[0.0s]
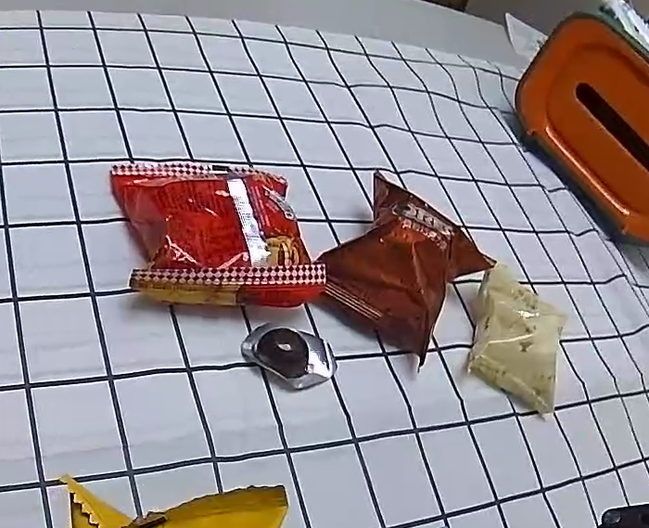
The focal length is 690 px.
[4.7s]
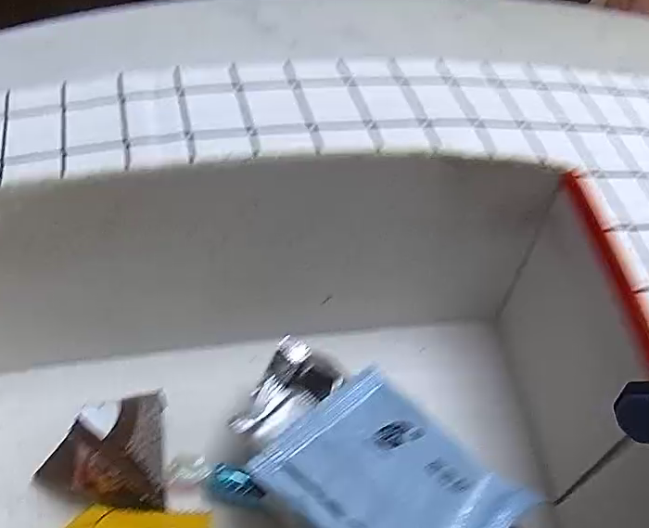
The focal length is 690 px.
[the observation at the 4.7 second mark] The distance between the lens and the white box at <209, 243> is 26.8 cm.
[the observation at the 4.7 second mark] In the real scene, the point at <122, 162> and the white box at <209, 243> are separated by 15.2 cm, point to point.
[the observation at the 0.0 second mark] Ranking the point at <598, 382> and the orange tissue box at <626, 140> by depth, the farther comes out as the orange tissue box at <626, 140>.
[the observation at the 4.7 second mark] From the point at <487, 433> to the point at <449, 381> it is 3.0 cm.
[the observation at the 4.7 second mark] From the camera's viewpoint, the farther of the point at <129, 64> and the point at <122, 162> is the point at <129, 64>.
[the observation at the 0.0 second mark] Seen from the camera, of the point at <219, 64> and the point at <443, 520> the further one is the point at <219, 64>.
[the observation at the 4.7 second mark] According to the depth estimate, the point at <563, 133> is 47.2 cm from the camera.
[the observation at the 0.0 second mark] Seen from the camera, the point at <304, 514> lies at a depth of 29.9 cm.
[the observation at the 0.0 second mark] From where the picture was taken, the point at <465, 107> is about 59.6 cm away.
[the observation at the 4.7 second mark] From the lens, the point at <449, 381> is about 32.3 cm away.
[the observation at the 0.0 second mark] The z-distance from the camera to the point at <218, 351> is 33.4 cm.
